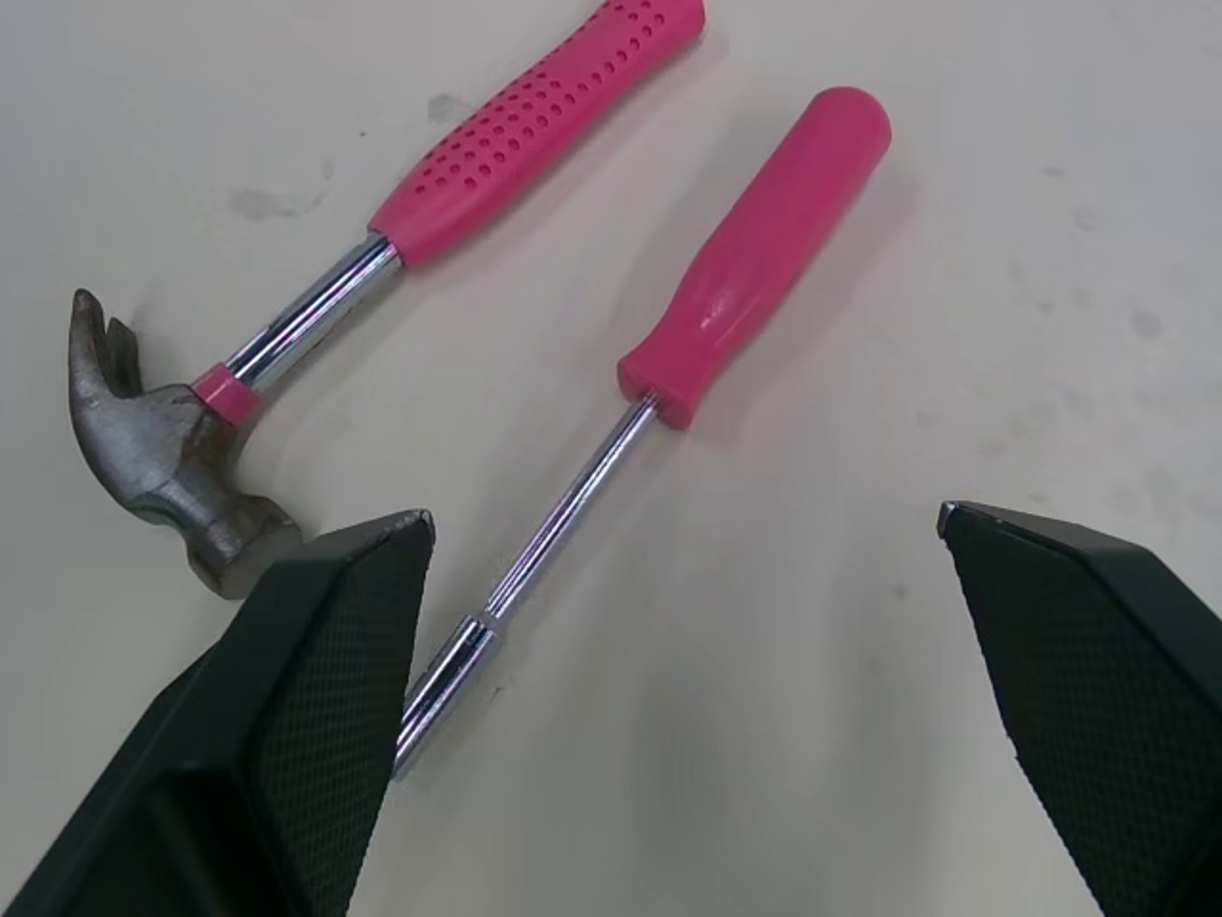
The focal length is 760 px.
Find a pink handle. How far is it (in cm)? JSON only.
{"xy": [816, 172], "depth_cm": 15.2}
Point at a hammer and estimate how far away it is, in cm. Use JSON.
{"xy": [159, 447], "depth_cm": 13.9}
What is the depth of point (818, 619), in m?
0.131
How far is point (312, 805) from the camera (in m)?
0.063
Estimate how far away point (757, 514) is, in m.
0.139
